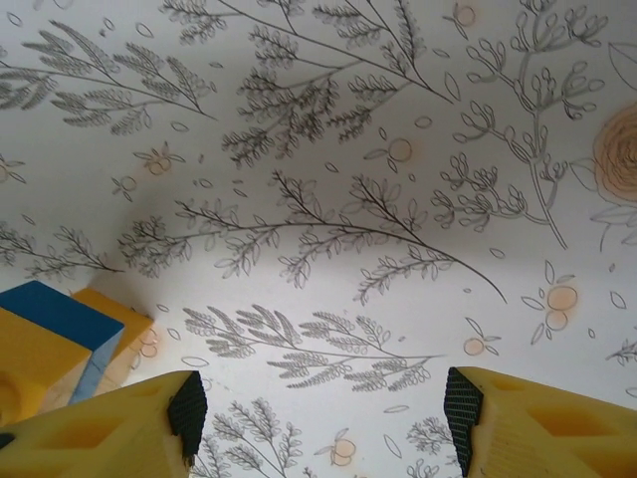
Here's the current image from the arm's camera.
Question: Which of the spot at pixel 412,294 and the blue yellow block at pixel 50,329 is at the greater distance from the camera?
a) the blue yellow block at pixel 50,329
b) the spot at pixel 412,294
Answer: b

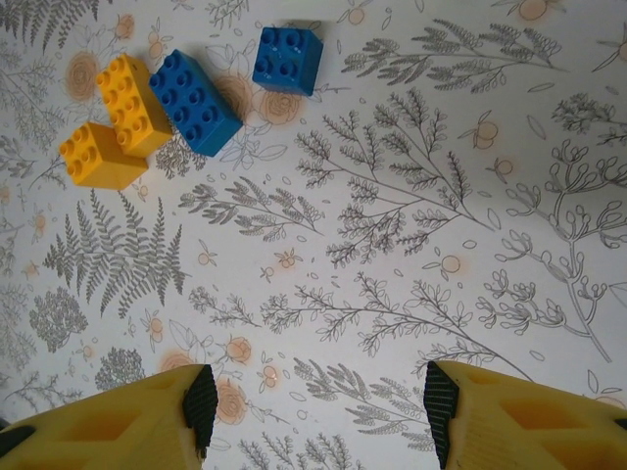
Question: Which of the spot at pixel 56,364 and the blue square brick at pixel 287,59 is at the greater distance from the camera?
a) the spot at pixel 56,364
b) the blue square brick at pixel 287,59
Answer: a

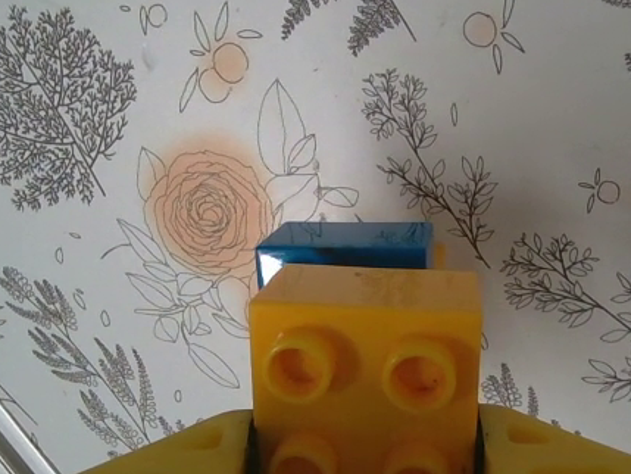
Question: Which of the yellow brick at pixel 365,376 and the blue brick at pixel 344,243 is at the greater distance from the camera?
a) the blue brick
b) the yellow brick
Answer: a

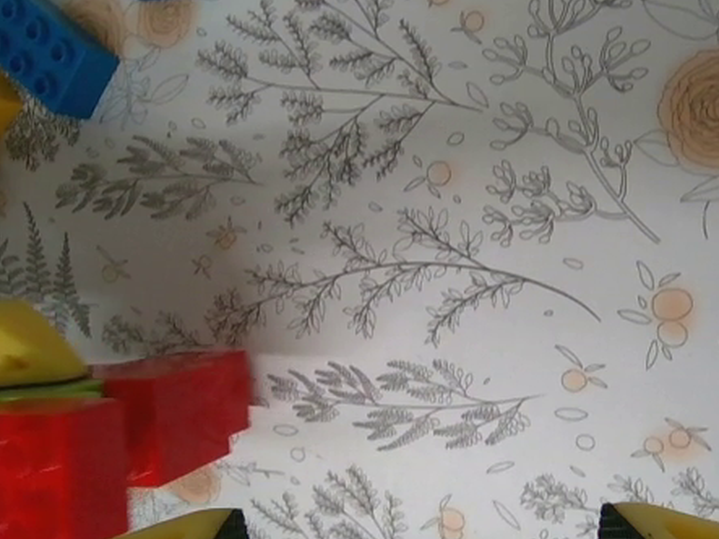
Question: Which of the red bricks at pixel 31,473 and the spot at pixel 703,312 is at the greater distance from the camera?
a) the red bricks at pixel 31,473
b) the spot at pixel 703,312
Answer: b

